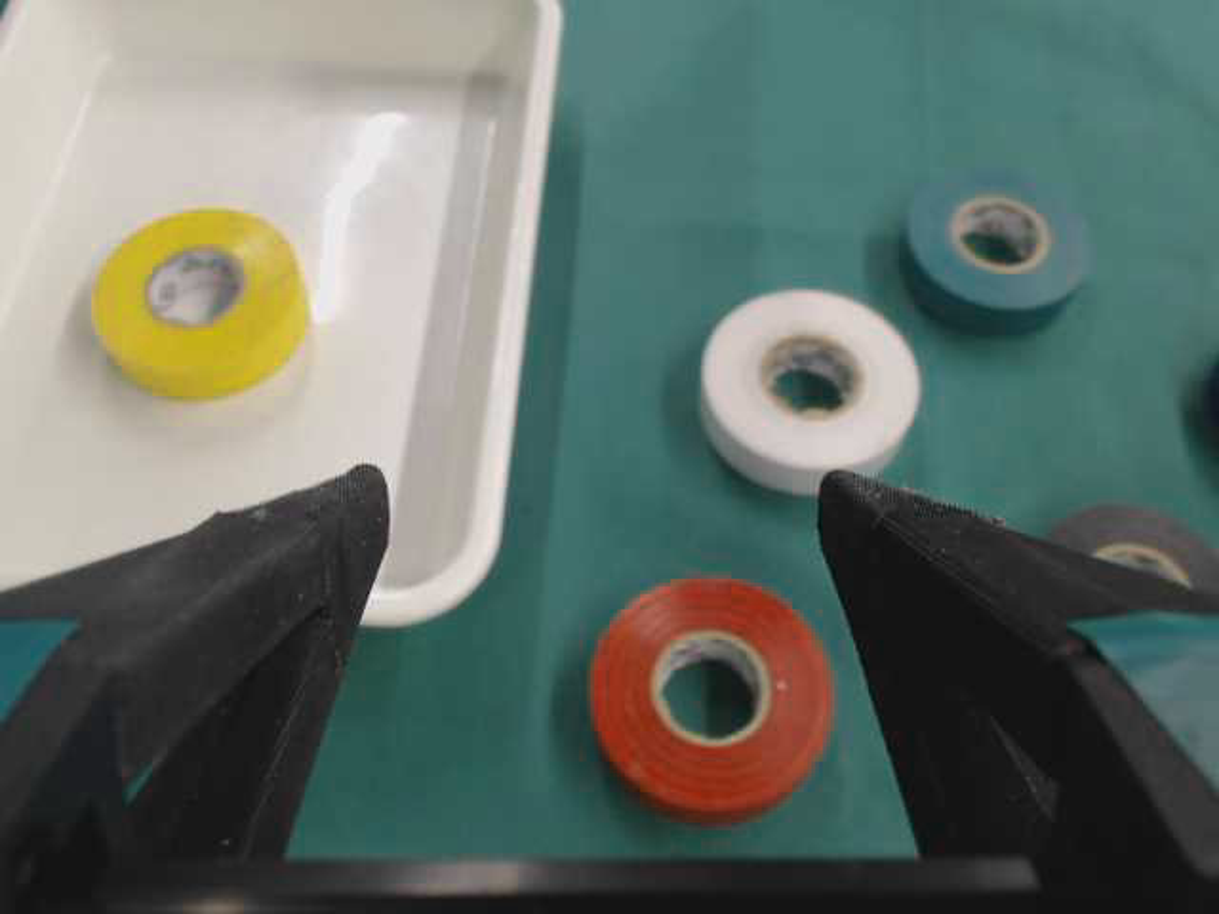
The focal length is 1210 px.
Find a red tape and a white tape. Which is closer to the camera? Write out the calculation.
Red tape: at (709, 781), depth ≈ 35.3 cm
White tape: at (810, 379), depth ≈ 44.7 cm
Depths: 35.3 < 44.7
Closer: red tape
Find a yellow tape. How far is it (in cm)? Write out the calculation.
Pixel: (200, 303)
Endpoints: (100, 338), (299, 272)
Apparent span = √((299 − 100)² + (338 − 272)²) = 210 px
Real span ≈ 7.3 cm
Distance from the camera = focal length × real span ÷ apparent span = 1210 × 7.3 ÷ 210 = 42.1 cm
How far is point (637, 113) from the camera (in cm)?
51.7
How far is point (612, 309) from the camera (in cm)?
46.4
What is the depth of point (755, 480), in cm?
42.6
